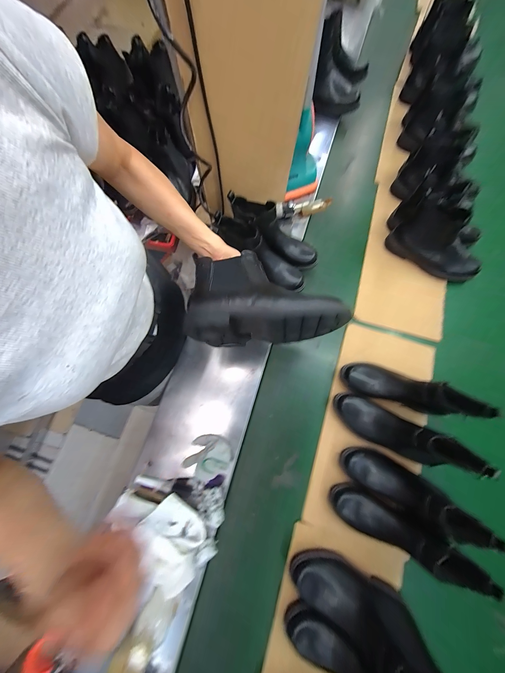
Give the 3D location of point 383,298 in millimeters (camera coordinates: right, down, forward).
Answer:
(457, -133, 754)

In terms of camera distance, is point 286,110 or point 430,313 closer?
point 286,110

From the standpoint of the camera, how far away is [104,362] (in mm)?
252

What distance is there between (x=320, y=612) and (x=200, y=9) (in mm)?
1120

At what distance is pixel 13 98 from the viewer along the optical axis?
14.7cm

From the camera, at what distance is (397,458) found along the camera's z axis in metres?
0.530

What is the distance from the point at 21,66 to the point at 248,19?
1.350 ft

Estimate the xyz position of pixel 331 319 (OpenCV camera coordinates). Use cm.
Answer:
(11.9, -2.6, 32.5)

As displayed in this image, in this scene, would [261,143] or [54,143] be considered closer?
[54,143]

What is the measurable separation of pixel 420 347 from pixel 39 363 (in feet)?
2.563

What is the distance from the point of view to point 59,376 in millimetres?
218

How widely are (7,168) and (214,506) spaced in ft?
1.897

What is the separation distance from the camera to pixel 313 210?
26.97 inches

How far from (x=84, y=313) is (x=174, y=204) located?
0.265 meters

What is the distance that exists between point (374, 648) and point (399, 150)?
1.370 meters

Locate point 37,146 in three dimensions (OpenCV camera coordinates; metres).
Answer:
(-0.159, -0.140, 0.160)

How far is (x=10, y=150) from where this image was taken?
0.482 feet

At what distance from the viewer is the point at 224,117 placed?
512 mm

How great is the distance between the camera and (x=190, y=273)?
1059 millimetres

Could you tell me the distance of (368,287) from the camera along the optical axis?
76.8 centimetres

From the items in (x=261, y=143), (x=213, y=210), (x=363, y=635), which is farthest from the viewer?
(x=213, y=210)

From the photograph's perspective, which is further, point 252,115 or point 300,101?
point 252,115

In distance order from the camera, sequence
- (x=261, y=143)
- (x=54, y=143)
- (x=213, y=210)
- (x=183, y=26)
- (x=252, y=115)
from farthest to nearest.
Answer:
(x=213, y=210) → (x=261, y=143) → (x=252, y=115) → (x=183, y=26) → (x=54, y=143)
